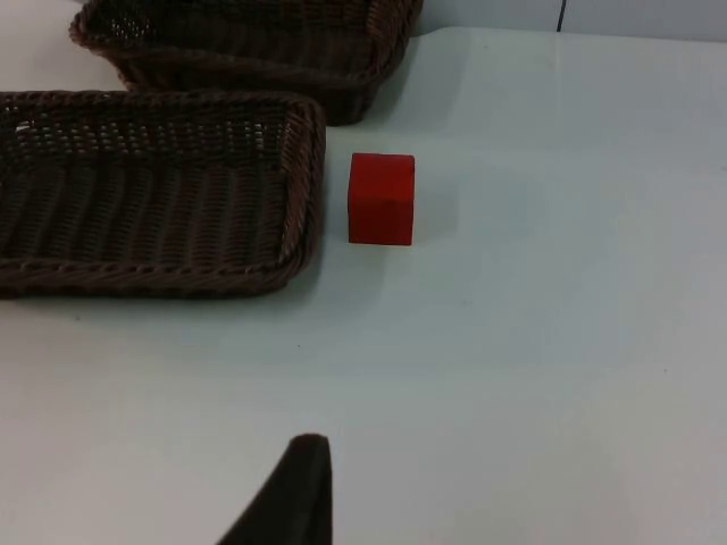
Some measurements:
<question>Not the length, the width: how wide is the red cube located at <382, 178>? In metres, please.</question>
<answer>~0.046 metres</answer>
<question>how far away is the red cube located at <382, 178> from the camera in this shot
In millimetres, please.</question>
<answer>~497 millimetres</answer>
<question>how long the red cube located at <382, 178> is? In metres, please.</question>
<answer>~0.066 metres</answer>
